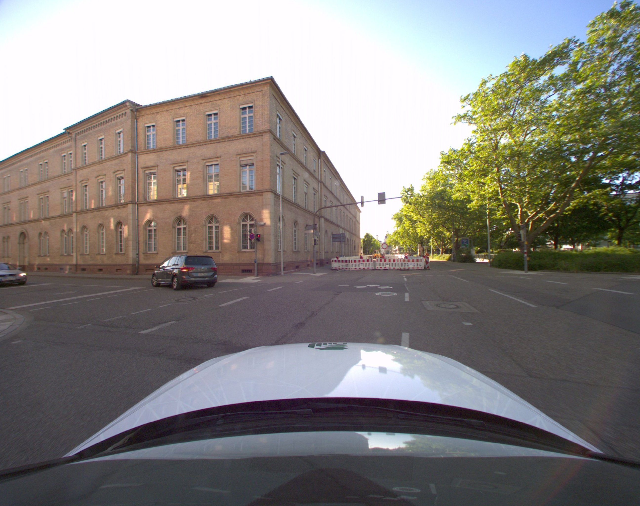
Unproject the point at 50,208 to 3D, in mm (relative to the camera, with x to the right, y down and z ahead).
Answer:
(-30130, -4619, 26331)

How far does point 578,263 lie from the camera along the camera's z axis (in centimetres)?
1607

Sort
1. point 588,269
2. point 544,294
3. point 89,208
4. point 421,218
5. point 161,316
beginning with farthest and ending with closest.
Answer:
point 421,218
point 89,208
point 588,269
point 544,294
point 161,316

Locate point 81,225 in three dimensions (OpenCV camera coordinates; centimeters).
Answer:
(-2324, -250, 2290)

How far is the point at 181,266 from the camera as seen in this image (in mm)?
10563

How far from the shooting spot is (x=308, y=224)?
2466 cm

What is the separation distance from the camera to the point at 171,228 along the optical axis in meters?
18.9

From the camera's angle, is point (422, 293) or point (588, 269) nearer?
point (422, 293)

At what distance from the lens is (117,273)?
20.2 m

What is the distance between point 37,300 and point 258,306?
9.74 meters

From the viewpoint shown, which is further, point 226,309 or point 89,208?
point 89,208

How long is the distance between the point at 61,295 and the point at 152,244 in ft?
32.4

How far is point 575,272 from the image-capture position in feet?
52.4

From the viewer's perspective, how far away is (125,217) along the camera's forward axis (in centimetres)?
2006

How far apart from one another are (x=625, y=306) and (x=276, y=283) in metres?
12.7

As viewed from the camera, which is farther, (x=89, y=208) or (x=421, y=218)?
(x=421, y=218)

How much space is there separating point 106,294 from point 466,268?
26.7 m

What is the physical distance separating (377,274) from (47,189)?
36.9 m

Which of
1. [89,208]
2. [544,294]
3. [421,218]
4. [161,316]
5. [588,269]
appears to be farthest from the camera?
[421,218]

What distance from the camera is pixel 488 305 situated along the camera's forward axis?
21.6 ft

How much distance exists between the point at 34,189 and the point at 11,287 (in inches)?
938

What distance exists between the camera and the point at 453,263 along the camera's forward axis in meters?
32.1

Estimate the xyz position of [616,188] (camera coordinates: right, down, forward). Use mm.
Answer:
(26783, -5747, 21972)
